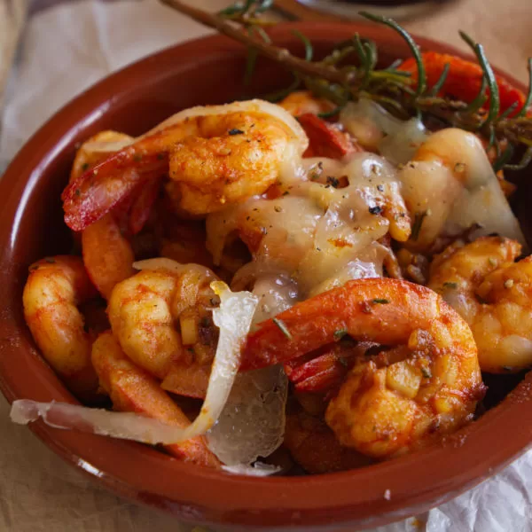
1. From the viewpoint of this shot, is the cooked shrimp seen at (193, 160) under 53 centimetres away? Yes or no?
Yes
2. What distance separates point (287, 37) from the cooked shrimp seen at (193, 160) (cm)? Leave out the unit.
7.6
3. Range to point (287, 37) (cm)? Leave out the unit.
28.6
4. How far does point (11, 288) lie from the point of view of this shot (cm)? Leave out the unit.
23.9
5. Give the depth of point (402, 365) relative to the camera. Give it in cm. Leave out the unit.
20.5
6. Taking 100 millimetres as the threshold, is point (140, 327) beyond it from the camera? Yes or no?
Yes
